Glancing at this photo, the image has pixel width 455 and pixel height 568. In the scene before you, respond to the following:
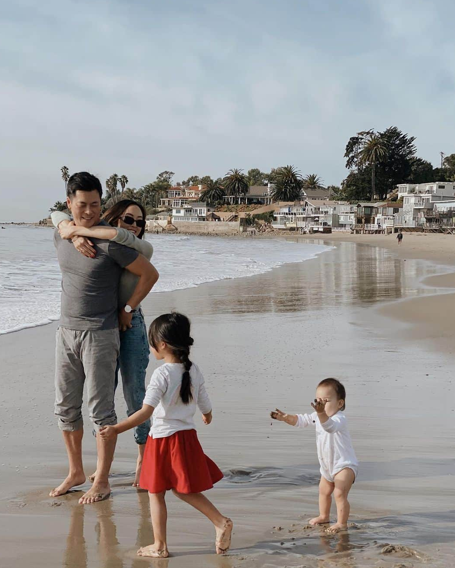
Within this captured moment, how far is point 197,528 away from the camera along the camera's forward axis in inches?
120

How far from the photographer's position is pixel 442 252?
37.5 m

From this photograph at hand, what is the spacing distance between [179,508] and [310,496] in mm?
771

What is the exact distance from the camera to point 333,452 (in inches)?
124

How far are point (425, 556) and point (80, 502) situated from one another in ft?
6.09

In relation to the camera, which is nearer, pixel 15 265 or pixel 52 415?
pixel 52 415

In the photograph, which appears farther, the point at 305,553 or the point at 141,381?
the point at 141,381

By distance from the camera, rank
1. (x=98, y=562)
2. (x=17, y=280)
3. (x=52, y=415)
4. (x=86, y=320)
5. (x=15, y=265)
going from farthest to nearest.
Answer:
(x=15, y=265) → (x=17, y=280) → (x=52, y=415) → (x=86, y=320) → (x=98, y=562)

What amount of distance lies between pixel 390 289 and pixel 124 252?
1324cm

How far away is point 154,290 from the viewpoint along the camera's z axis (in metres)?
15.4

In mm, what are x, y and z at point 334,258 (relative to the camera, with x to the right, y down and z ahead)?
(5929, -1410, 32728)

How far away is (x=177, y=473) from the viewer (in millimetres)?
2776

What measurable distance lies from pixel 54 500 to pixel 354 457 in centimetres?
171

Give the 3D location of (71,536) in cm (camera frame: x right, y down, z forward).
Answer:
(-77, 124, 290)

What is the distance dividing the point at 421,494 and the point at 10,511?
2314mm

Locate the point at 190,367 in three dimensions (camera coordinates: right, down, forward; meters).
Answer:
(-0.18, 0.42, 2.95)

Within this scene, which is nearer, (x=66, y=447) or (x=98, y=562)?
(x=98, y=562)

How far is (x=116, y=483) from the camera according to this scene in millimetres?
3676

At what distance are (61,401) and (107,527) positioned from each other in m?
0.85

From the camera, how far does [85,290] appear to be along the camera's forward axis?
3.39 metres

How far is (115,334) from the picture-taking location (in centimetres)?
347

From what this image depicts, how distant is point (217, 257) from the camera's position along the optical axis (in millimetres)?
34999

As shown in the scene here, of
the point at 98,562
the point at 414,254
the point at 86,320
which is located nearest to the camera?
the point at 98,562
